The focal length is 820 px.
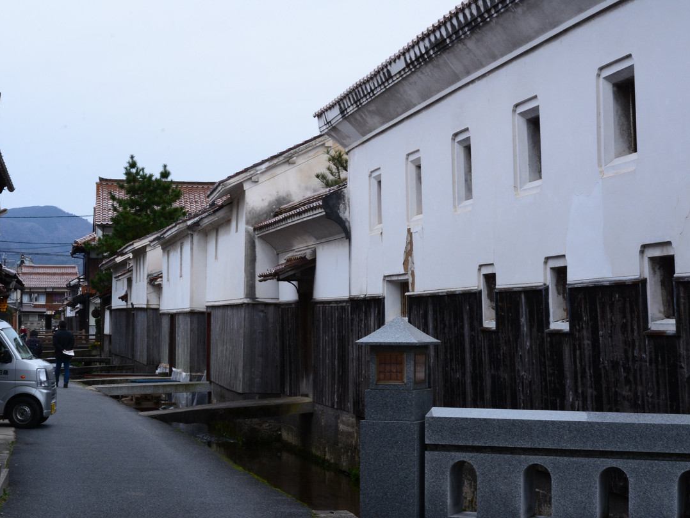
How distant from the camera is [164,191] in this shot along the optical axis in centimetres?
4347

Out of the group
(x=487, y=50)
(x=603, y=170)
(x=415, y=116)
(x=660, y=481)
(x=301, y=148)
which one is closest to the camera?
(x=660, y=481)

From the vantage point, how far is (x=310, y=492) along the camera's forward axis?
1673 centimetres

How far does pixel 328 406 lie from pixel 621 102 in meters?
11.2

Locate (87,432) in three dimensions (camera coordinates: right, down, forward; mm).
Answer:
(-5143, 3460, 16471)

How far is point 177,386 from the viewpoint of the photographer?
2616 centimetres

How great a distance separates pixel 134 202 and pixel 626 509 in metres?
37.5

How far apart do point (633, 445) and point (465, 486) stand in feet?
22.5

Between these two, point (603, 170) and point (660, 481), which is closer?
point (660, 481)

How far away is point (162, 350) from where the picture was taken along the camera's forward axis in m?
36.7

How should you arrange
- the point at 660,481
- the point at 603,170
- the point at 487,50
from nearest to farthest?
1. the point at 660,481
2. the point at 603,170
3. the point at 487,50

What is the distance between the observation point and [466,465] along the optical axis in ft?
40.4

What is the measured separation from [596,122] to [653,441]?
4.75 metres

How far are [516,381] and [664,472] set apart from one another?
515 centimetres

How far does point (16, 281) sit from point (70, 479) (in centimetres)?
2340

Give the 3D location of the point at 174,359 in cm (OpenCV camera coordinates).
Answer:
(-704, 414, 3407)

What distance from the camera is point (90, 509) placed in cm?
983

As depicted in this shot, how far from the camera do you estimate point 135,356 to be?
4279 cm

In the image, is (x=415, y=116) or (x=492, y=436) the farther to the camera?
(x=415, y=116)

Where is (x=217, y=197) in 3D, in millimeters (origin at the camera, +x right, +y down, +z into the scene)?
(-3696, -1773, 23908)

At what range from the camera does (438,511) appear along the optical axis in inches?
288

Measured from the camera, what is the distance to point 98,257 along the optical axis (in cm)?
6073

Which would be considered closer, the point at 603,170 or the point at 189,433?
the point at 603,170
